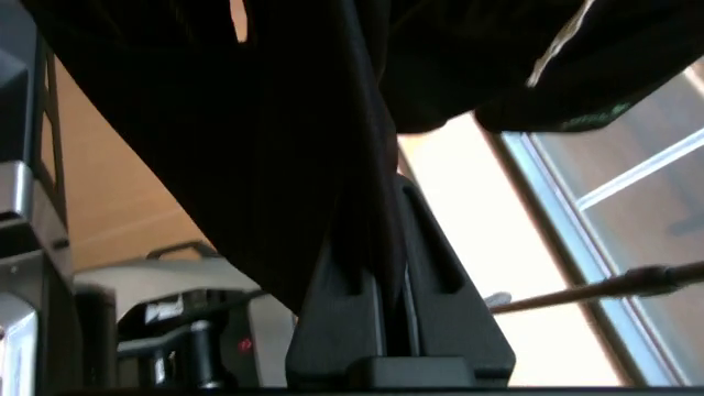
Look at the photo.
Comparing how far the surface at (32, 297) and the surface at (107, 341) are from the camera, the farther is the surface at (107, 341).
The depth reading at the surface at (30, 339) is 12 inches.
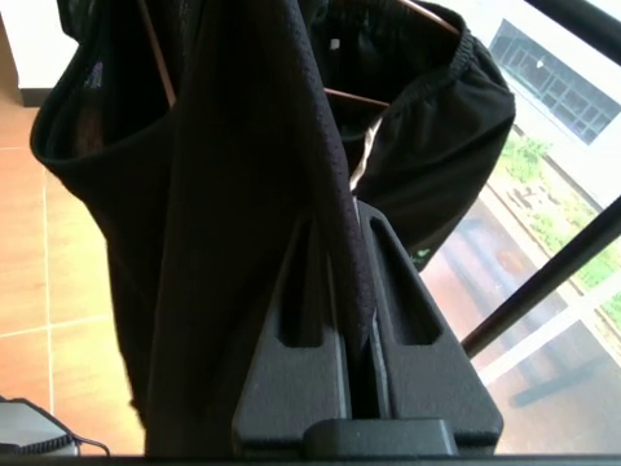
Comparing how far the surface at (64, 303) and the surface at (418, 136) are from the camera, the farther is the surface at (64, 303).
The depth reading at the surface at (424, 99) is 19 inches.
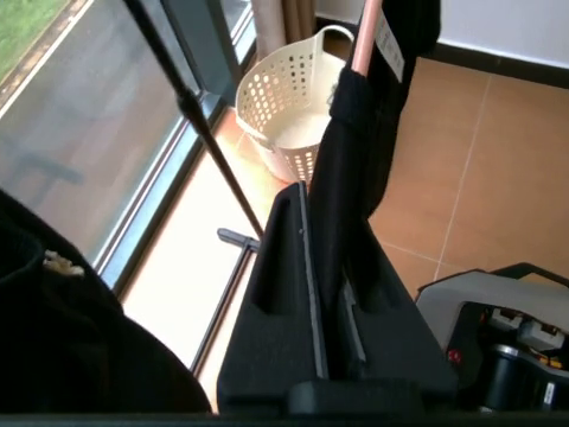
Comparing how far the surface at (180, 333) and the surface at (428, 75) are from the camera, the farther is the surface at (428, 75).
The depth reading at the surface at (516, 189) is 52 inches.
